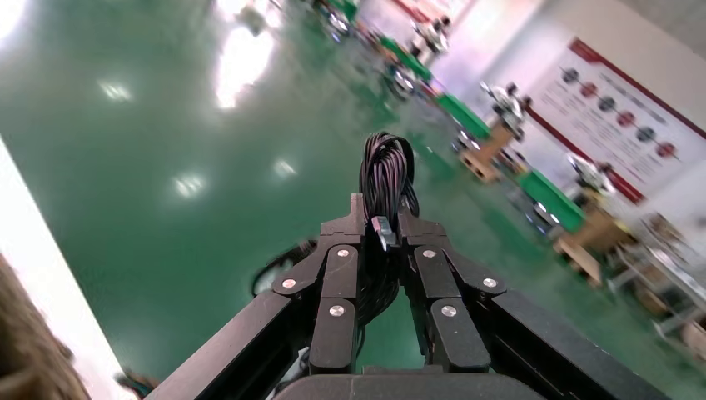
Between the surface at 677,305 and the surface at 438,210, the one more in the foreground is the surface at 438,210.
From the lens, the surface at 563,306 is about 3.84 metres away.
The range from the camera to the surface at 280,240 is 2.19 metres.
The segment joining the surface at 438,210 and the surface at 563,306 has a length of 1.71 metres.
